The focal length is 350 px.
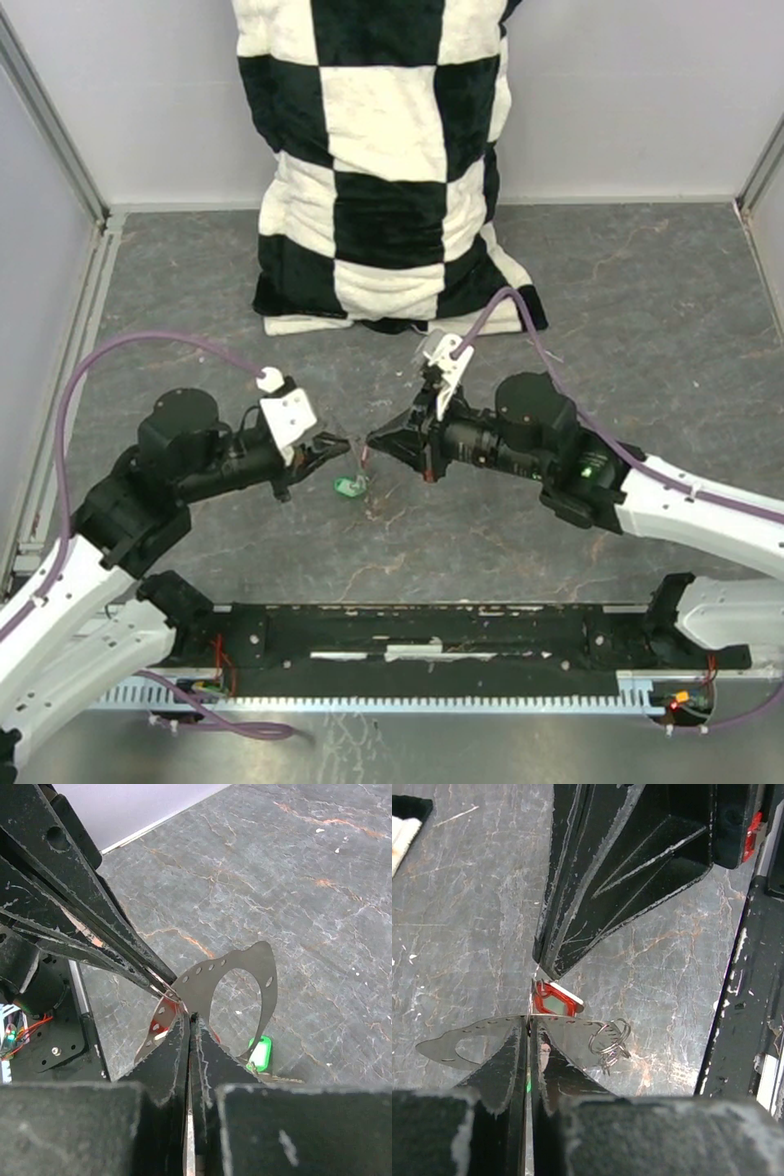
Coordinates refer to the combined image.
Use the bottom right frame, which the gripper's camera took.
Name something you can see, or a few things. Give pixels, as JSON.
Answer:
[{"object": "keyring", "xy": [621, 1047]}, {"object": "red key", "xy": [553, 1001]}]

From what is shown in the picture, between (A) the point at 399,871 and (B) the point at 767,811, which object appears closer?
(B) the point at 767,811

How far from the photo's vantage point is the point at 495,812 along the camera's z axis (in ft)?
1.55

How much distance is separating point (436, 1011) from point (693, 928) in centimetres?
29.8

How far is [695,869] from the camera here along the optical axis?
153 millimetres

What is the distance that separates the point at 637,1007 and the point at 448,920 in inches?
9.45

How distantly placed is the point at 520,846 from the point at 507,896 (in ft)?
0.26

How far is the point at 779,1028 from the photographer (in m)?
0.38

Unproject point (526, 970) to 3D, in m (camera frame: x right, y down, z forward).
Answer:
(-0.068, -0.010, 0.385)

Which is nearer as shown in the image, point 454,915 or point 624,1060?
point 624,1060

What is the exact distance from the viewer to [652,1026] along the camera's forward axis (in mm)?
370

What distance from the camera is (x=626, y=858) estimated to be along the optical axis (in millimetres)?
134

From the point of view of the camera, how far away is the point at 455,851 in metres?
0.44

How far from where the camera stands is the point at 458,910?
0.41 meters

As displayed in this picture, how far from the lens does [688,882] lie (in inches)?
6.03

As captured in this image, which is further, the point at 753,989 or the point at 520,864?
the point at 520,864

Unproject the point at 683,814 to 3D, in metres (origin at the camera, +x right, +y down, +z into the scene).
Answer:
(0.035, -0.062, 0.138)

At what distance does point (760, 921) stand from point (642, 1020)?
0.588ft
